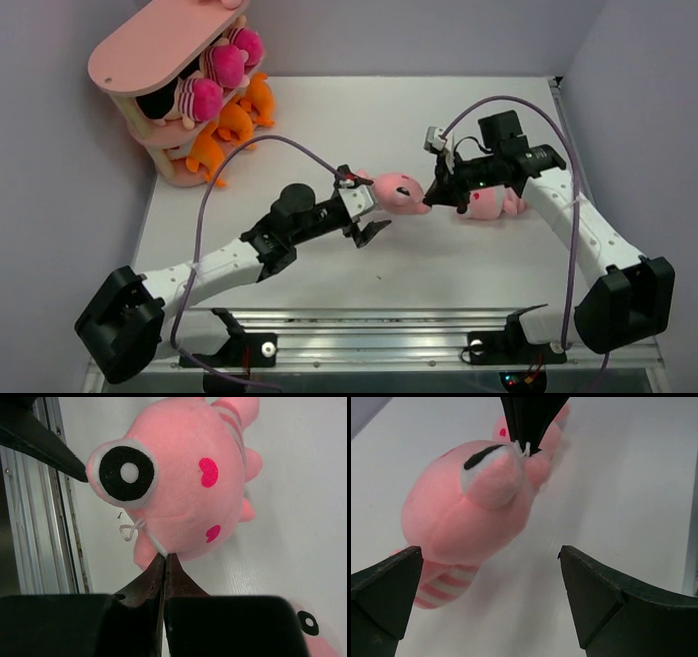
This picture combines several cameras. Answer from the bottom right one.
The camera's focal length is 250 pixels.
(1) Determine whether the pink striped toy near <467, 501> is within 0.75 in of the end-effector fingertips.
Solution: no
